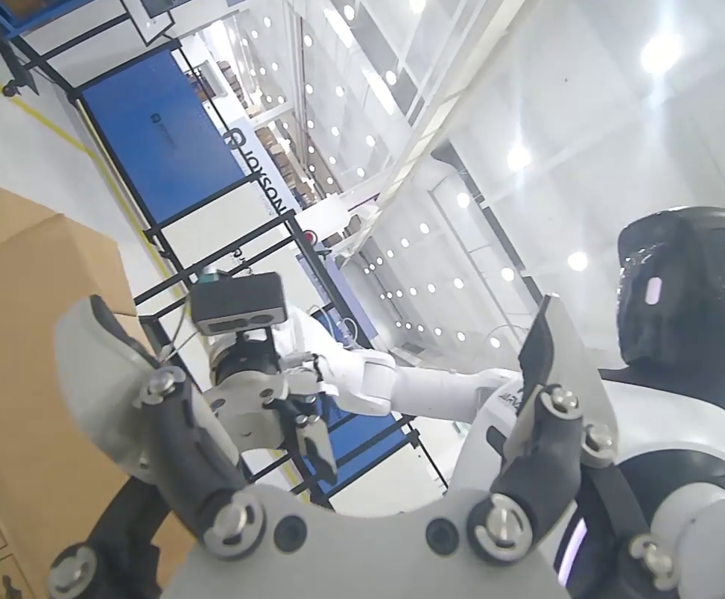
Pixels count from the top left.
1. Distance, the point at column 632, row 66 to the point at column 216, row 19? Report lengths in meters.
4.430
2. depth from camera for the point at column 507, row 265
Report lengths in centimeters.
601.6
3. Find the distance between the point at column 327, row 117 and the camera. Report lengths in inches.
259.1
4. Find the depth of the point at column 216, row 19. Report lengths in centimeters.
303.8
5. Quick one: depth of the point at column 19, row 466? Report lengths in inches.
9.3
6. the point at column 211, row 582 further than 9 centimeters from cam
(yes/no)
no
